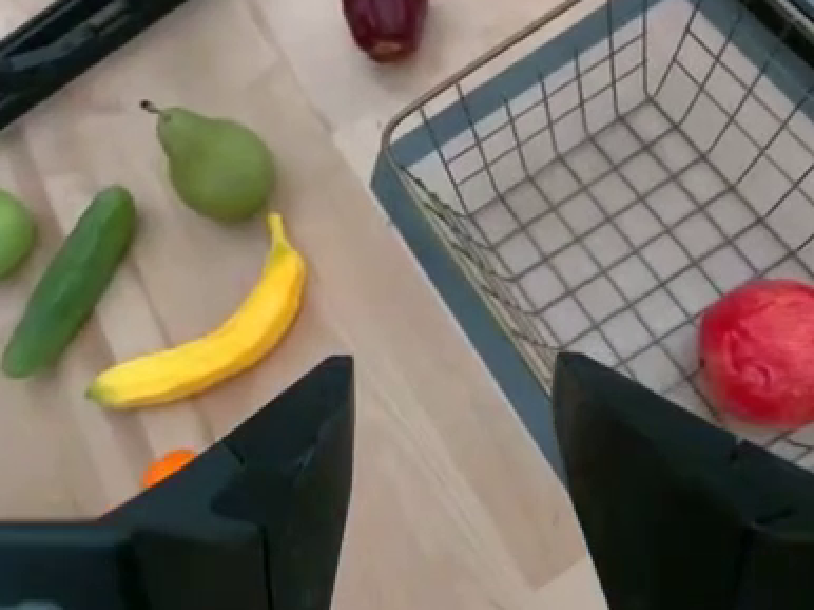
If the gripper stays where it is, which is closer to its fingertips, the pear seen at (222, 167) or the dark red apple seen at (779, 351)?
the dark red apple

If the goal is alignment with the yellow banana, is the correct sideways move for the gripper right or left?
left

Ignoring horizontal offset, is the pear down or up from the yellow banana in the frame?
up

